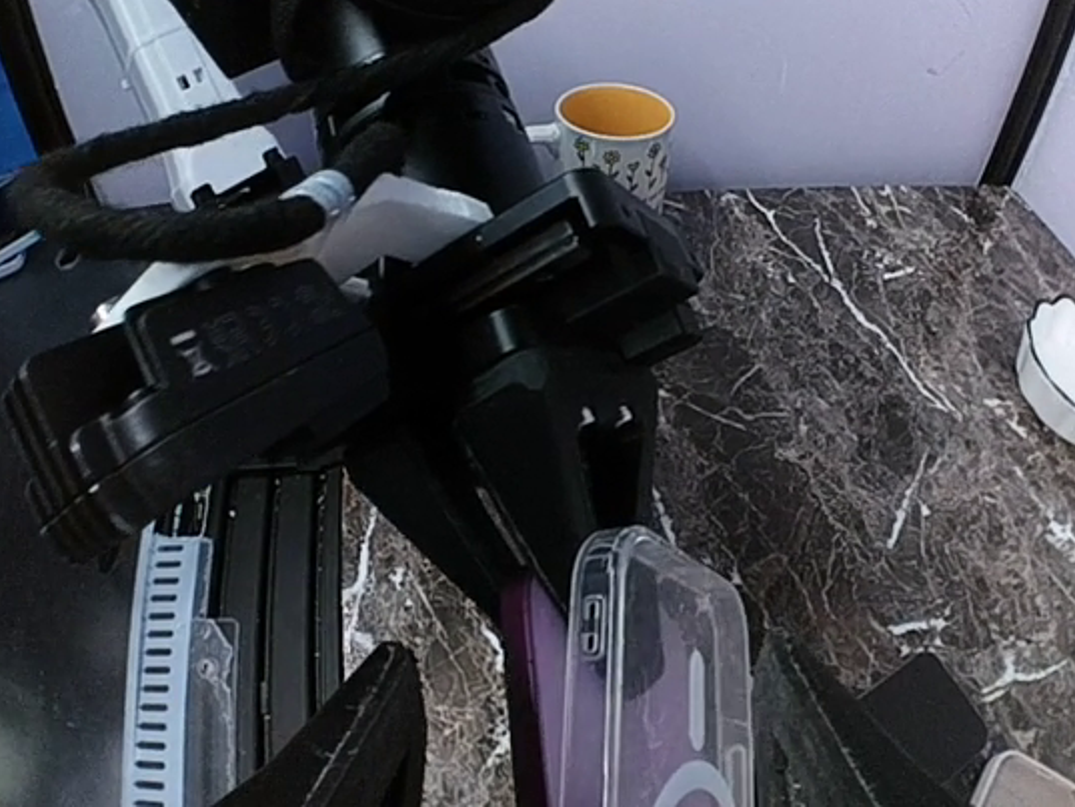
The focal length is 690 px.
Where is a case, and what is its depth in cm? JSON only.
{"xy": [657, 725], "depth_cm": 11.4}
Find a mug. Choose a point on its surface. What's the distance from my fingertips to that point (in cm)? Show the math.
Where the fingertips would meet: at (590, 676), depth ≈ 9.4 cm
Mug: at (621, 145), depth ≈ 45.3 cm
Ahead = object depth - fingertip depth = 45.3 - 9.4 = 35.9 cm
Right of the fingertips ≈ 2.3 cm
Down from the fingertips ≈ -17.6 cm
Distance = √(ahead² + right² + down²) = √(35.9² + 2.3² + (-17.6)²) = 40.0 cm
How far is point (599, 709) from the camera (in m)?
0.11
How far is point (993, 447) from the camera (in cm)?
43.1
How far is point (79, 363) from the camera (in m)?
0.07
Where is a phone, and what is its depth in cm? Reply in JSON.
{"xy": [3, 241], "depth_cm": 49.3}
